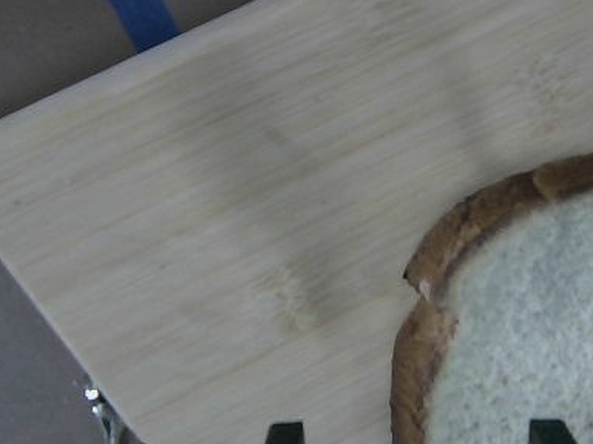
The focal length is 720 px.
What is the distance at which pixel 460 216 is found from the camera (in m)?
0.17

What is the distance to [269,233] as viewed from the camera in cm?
16.4

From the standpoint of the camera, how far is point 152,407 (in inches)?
6.95

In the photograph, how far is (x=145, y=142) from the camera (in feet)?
0.49

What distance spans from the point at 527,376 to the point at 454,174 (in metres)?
0.06

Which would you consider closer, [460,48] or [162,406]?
[460,48]

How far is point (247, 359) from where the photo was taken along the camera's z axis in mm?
177

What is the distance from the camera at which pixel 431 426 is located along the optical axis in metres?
0.18

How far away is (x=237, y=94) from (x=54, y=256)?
0.05 m

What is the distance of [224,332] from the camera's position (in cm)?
17.2

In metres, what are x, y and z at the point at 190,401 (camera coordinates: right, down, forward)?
(-0.025, 0.043, 0.178)

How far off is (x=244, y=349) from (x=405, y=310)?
41 millimetres

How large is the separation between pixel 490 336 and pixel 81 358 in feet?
0.32

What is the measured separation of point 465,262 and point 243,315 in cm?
5.3

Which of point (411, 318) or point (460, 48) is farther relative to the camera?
point (411, 318)

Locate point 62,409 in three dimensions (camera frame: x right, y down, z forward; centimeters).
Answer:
(-5.9, 4.7, 19.0)

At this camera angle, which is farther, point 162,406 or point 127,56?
point 162,406

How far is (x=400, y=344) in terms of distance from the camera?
18.2cm

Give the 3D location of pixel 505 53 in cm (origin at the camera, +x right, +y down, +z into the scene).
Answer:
(4.7, -3.8, 15.7)

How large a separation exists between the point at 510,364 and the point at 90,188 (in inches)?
4.30

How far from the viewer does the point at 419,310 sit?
17.7cm
